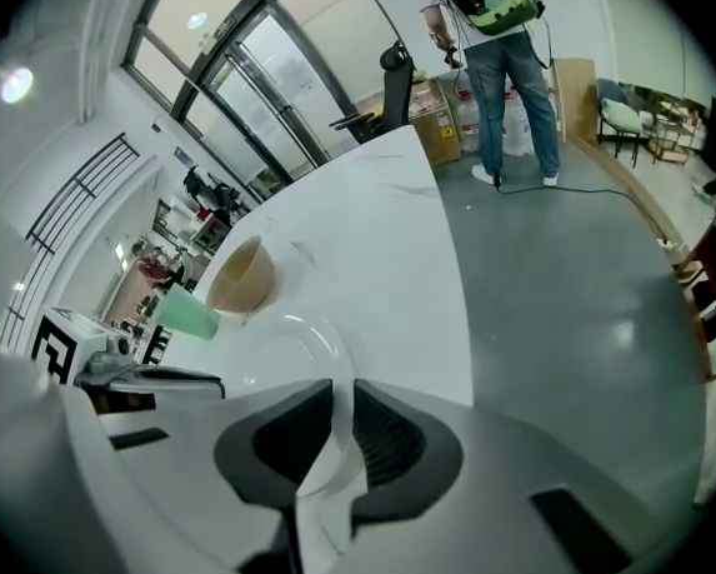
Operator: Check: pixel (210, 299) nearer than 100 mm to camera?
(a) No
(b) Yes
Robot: (a) No
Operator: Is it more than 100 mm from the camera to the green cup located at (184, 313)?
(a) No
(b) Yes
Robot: (b) Yes
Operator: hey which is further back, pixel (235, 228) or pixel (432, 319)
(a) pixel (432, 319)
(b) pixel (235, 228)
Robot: (b) pixel (235, 228)
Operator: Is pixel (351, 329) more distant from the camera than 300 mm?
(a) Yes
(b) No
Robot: (b) No
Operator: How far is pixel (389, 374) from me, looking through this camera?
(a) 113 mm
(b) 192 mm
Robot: (a) 113 mm
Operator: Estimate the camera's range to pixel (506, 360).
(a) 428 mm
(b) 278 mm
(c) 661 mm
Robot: (c) 661 mm
